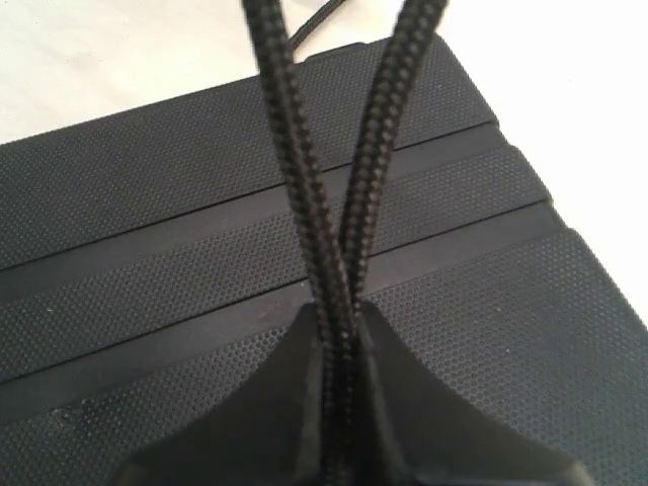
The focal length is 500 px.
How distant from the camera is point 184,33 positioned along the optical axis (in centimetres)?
29.5

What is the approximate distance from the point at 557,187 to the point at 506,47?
9.9 centimetres

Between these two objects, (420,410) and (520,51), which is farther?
(520,51)

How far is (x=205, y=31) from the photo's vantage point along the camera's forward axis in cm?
29.6

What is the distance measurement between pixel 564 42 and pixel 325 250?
27.3 cm

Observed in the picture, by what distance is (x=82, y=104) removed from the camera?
266mm

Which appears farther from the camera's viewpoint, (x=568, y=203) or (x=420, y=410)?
(x=568, y=203)

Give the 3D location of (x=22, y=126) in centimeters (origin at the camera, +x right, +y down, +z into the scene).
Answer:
(-15.3, -5.0, 25.8)

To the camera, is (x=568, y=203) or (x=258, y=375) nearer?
(x=258, y=375)

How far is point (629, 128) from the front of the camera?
26.2cm

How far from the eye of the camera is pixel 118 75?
0.277 metres

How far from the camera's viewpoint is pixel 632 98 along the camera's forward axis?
0.273 metres

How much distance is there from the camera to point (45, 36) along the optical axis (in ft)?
0.956

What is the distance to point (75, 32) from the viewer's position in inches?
11.55

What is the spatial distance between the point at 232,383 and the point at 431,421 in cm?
8.8

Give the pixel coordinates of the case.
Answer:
[153, 201]

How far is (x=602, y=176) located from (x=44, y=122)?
0.925 ft

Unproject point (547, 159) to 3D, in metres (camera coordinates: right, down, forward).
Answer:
(0.112, -0.032, 0.251)
